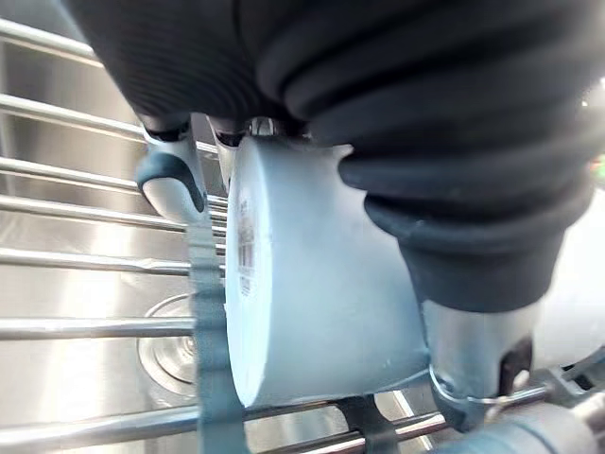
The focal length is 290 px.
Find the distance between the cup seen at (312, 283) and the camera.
That's 7.7 centimeters.

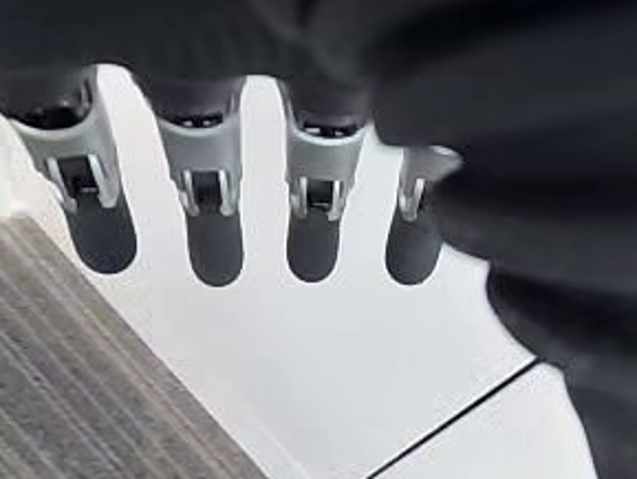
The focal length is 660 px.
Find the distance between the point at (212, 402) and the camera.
That's 63.0 centimeters.

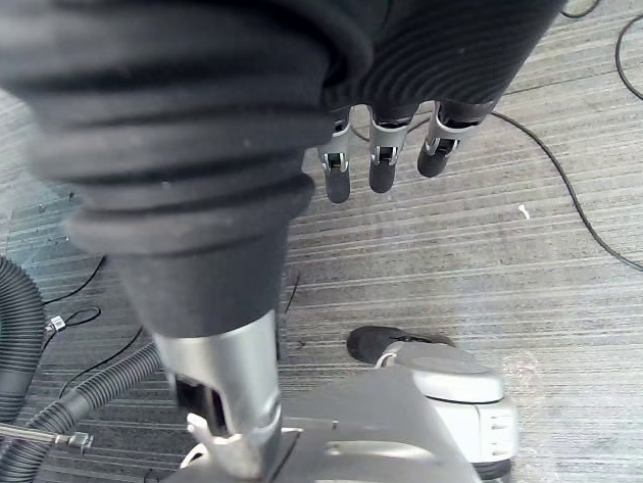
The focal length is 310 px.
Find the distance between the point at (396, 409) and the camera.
That's 11.8 centimeters.

